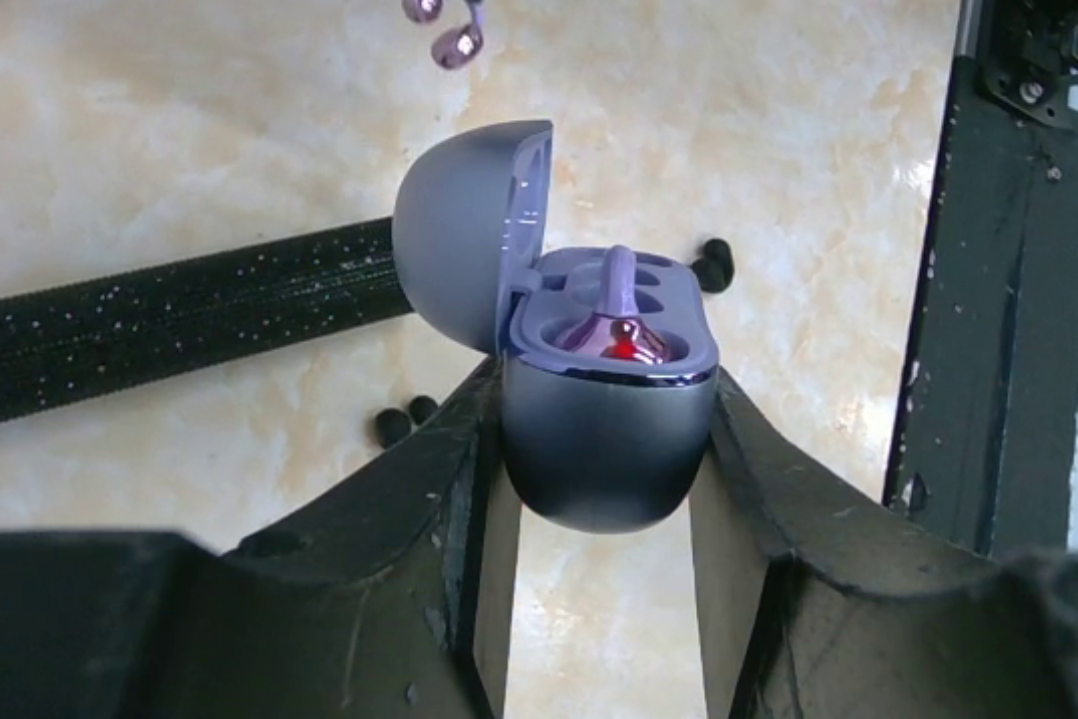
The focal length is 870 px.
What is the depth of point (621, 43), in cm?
43.4
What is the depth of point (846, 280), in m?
0.456
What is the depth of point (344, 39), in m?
0.375
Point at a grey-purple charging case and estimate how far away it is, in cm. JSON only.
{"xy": [603, 418], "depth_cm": 10.1}
